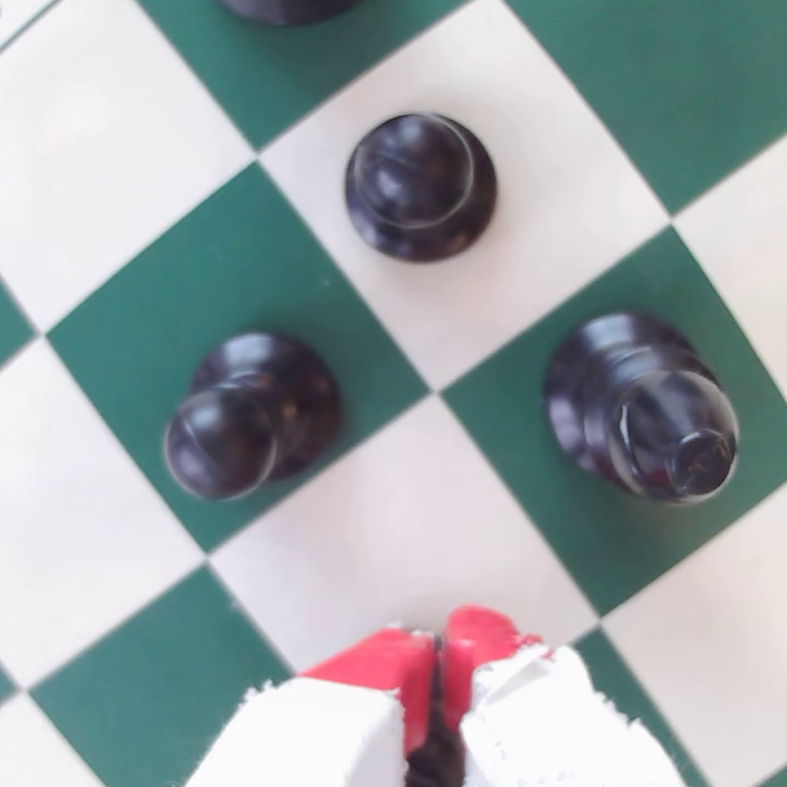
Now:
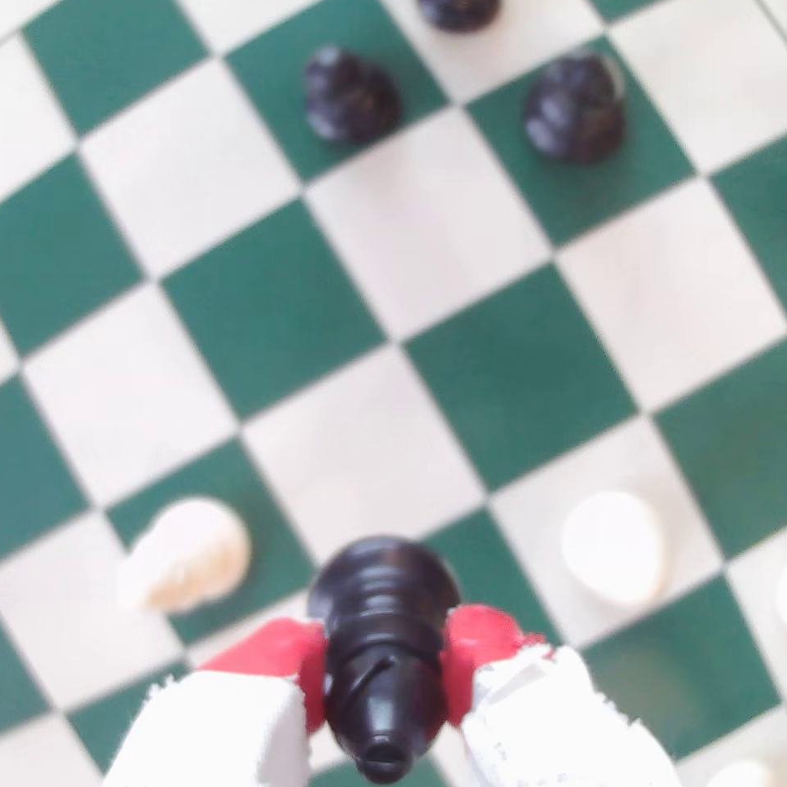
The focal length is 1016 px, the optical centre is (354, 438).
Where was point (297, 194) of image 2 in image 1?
[198, 577]
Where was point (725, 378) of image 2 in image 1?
out of view
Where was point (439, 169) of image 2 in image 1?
[411, 521]
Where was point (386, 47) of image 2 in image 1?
[301, 318]
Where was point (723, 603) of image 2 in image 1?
out of view
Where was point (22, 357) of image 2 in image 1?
out of view
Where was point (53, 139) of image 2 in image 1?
out of view
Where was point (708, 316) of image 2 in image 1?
out of view
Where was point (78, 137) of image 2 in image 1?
out of view
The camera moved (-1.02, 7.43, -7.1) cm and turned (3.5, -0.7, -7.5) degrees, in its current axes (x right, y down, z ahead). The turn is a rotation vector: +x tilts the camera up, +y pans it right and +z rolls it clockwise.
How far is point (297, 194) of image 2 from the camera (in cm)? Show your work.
Same point in image 1: (198, 577)
Lens distortion: small
Without the rotation = (198, 577) rotated by (-3.5, 0.7, 7.5) degrees = (188, 619)
Disparity in y = 619 - 194 = 425 px
Pixels from centre = 619 - 438 = 181 px
Depth = (focal length * move down - pixels from centre * move ahead) / disparity = (1016 * 7.43 - 181 * (-7.1)) / 425 = (7548.88 - (-1285.1)) / 425 = 8833.98 / 425 = 20.8 cm
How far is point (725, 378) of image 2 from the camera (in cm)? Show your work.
Same point in image 1: out of view, so can't triangulate
Estimated depth ≈ 19.5 cm
